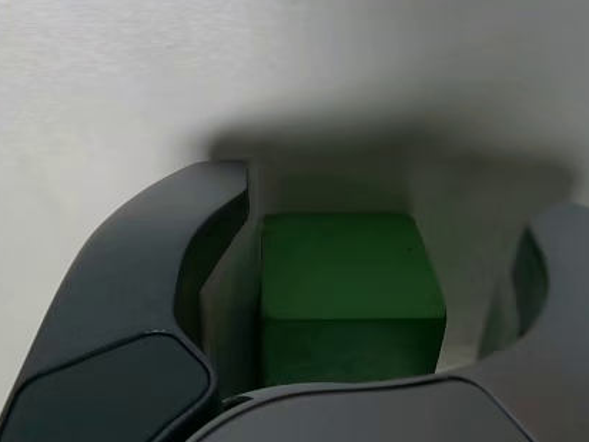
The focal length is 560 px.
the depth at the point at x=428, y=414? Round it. About 6 centimeters from the camera.
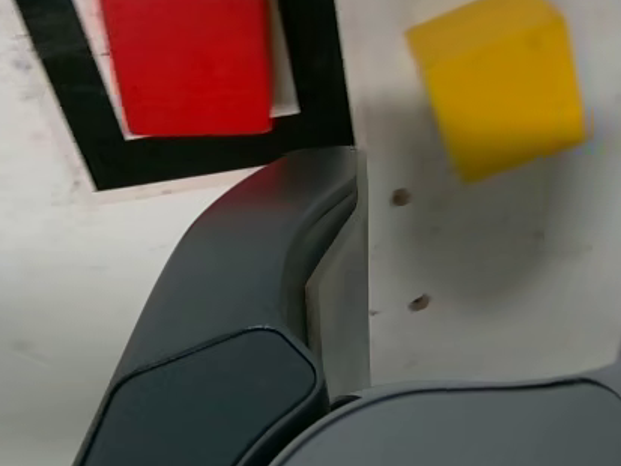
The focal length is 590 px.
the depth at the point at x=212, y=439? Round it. About 7 centimeters from the camera.
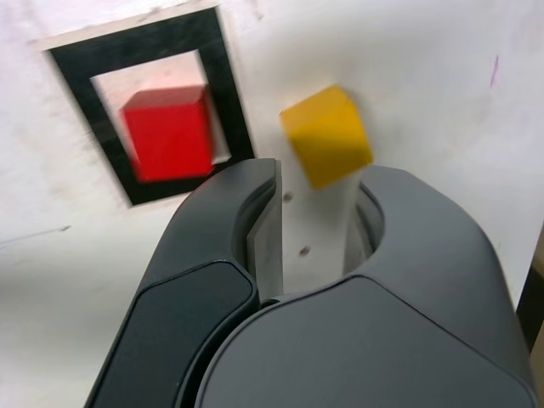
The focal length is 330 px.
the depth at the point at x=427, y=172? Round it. About 24 centimeters from the camera.
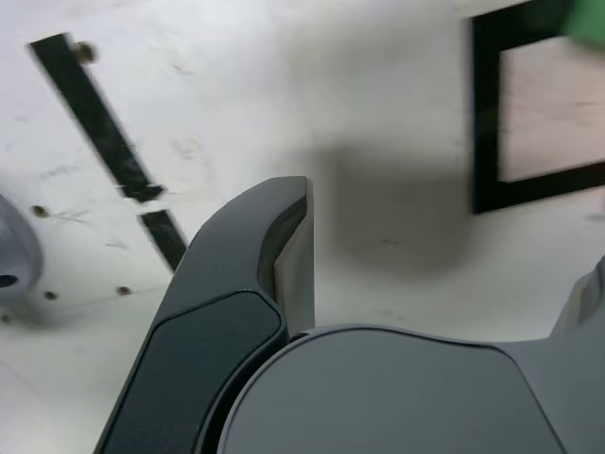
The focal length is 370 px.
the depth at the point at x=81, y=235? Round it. About 22 centimeters from the camera.
